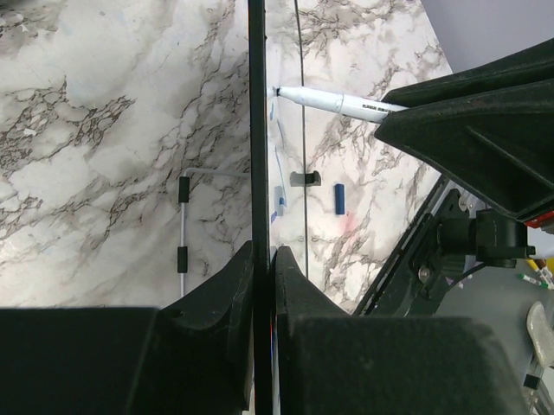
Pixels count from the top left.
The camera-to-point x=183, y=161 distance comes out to 347 millimeters.
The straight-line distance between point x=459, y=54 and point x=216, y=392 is 770 millimeters.
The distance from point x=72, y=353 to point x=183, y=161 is 332 millimeters.
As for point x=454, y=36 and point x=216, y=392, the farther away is point x=454, y=36.
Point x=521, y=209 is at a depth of 158 millimeters.
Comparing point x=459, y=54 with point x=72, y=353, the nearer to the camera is point x=72, y=353.
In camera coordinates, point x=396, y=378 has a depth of 30 millimeters.
